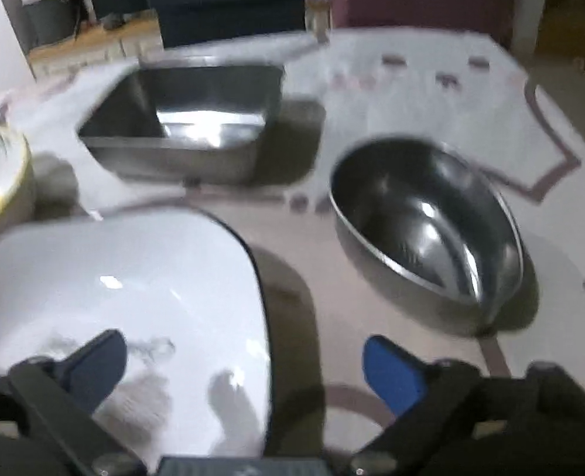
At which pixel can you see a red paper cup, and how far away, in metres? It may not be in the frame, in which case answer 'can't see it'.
can't see it
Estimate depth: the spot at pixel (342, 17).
The camera depth at the spot at pixel (342, 17) is 1.563 meters.
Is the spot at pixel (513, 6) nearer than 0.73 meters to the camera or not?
no
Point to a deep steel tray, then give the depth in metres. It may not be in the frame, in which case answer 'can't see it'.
(187, 122), 0.344 meters
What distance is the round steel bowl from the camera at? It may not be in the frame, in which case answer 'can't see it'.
Measured from the camera, the round steel bowl is 0.254 meters away.
